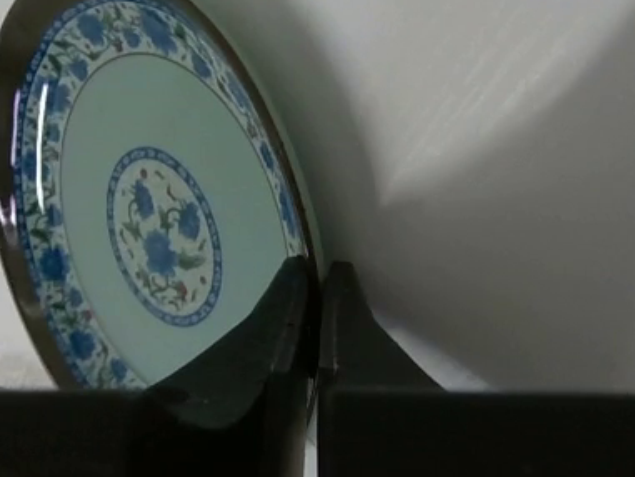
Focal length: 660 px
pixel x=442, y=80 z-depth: 0.120 m.
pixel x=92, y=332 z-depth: 0.224 m.
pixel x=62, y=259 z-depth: 0.225 m.
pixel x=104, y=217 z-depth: 0.204 m.
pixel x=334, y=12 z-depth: 0.132 m.
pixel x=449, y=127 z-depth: 0.122 m.
